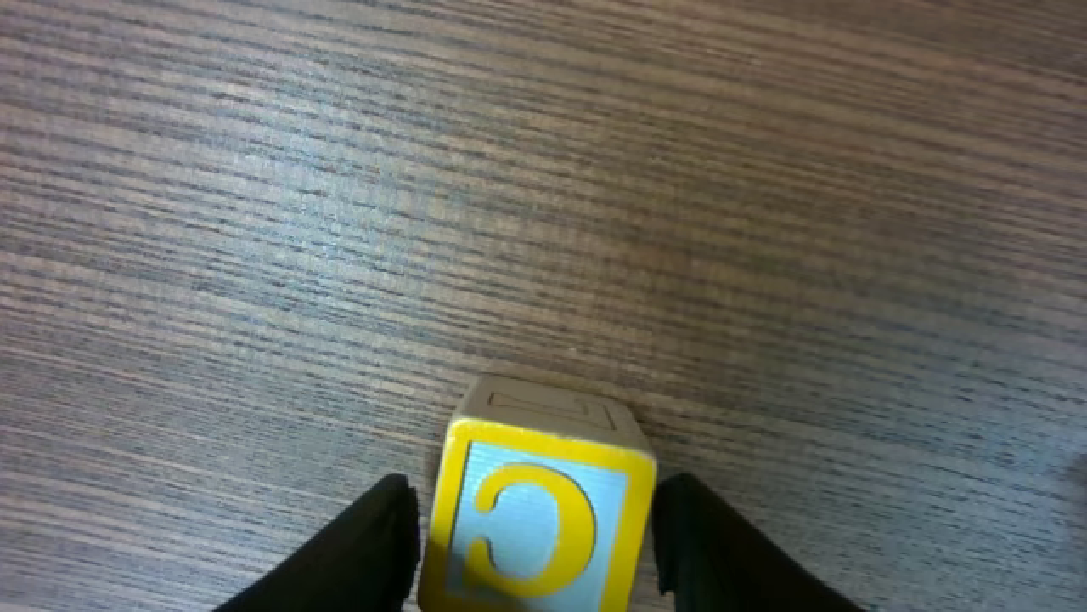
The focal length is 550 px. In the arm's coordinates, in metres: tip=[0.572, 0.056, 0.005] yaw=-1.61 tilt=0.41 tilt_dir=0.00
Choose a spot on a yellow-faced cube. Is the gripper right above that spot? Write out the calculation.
Yellow-faced cube: at (549, 464)
Where the gripper would land: (540, 502)
Error right in the image ~ 0.002 m
Error up in the image ~ 0.010 m
Image right, in the arm's axes = (cos(yaw), sin(yaw)) = (cos(-1.61), sin(-1.61)) = (-0.039, -0.999)
Image up, in the arm's axes = (-sin(yaw), cos(yaw)) = (0.999, -0.039)
Move = error right * image right + error up * image up = 0.002 * (-0.039, -0.999) + 0.010 * (0.999, -0.039) = (0.010, -0.002) m
Goal = tip + move = (0.572, 0.056) + (0.010, -0.002) = (0.582, 0.054) m
Distance to move = sqrt(0.010**2 + (-0.002)**2) = 0.010 m
Lined up (within 0.02 m)? 0.010 < 0.02, so yes
